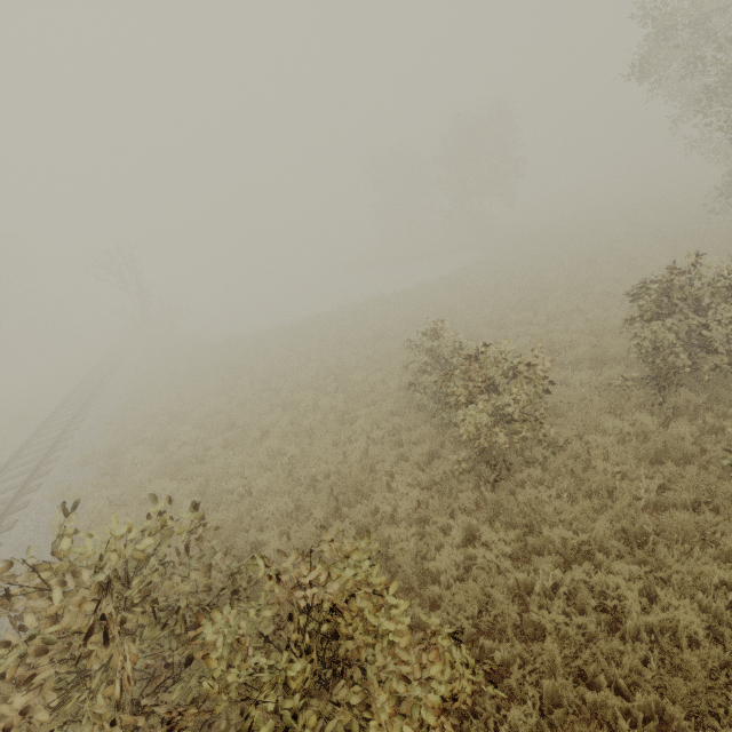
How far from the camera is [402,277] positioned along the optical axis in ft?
107

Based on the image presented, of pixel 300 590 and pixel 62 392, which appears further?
pixel 62 392

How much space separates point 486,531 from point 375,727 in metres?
4.06

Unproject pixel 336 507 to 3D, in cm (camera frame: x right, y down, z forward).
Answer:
(-64, 312, 809)

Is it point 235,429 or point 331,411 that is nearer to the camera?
point 331,411

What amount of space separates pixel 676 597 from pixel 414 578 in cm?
330

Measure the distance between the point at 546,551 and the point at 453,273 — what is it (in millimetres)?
21971

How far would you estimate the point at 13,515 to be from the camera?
408 inches

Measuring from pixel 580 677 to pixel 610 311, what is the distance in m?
11.9

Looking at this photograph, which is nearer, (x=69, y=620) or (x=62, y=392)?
(x=69, y=620)

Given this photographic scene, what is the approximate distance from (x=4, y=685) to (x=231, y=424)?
10666mm

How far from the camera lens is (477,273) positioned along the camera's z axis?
23.1 m

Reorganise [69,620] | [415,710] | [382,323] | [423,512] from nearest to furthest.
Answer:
[415,710] → [69,620] → [423,512] → [382,323]

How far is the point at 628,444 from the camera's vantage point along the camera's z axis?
6957mm

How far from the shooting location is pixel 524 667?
4.62 m

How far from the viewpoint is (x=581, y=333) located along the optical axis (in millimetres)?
12039

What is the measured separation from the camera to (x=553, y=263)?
21.0 metres

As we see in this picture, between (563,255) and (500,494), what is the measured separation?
19.6m

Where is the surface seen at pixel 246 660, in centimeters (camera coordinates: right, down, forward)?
(-103, 255, 317)

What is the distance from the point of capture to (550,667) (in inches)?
170

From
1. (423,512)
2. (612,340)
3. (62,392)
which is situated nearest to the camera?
(423,512)

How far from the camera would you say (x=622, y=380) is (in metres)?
8.38
